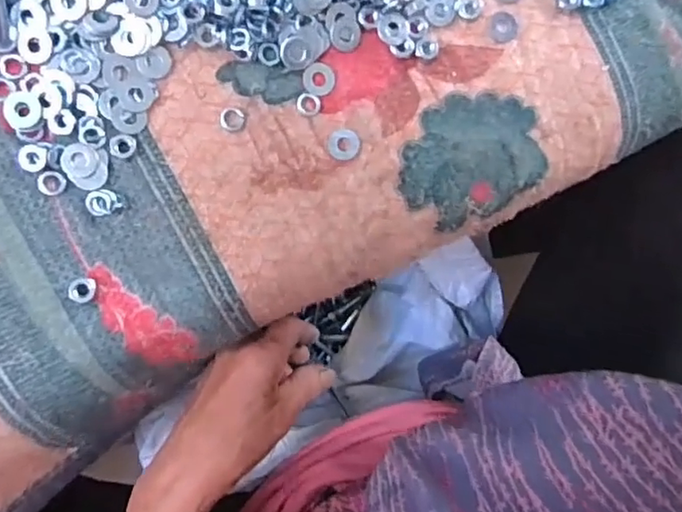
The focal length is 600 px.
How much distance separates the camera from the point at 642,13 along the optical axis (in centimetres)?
37.8

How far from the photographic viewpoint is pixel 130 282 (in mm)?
327

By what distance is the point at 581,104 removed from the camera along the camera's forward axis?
375mm

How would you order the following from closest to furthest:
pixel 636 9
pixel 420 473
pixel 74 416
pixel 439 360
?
pixel 420 473, pixel 74 416, pixel 636 9, pixel 439 360

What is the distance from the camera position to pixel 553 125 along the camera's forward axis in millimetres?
374

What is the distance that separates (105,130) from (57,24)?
0.059 meters

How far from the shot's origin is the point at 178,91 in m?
0.336

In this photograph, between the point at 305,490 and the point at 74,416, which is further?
the point at 305,490

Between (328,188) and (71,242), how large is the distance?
146mm

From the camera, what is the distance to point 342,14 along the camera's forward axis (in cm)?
34.6

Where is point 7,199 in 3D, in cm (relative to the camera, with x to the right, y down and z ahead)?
(-17.6, -3.0, 31.5)

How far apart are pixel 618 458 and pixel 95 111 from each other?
0.303 m

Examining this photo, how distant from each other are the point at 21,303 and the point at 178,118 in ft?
0.428

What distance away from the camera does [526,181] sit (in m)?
0.379

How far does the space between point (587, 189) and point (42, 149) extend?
435mm

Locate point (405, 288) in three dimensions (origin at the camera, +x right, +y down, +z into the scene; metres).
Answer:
(0.059, 0.030, 0.546)

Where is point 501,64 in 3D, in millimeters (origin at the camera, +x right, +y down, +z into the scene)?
(99, -119, 369)

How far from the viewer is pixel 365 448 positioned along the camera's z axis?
40.7 centimetres

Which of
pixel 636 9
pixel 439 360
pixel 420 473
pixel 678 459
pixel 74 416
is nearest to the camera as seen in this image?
pixel 678 459

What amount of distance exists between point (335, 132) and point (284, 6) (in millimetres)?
76

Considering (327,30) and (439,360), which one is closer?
(327,30)

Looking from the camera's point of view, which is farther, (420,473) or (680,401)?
(420,473)

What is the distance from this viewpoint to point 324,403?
0.550 meters
